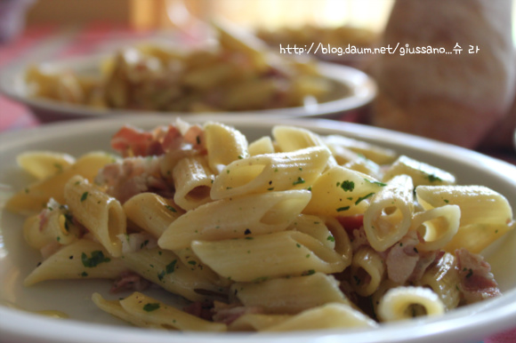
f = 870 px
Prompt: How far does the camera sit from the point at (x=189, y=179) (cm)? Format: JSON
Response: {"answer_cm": 29.6}

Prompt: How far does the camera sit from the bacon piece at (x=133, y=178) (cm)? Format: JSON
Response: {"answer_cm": 31.8}

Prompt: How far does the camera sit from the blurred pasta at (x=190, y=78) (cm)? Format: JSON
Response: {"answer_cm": 52.5}

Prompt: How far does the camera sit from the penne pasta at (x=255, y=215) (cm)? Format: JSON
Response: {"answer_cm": 28.0}

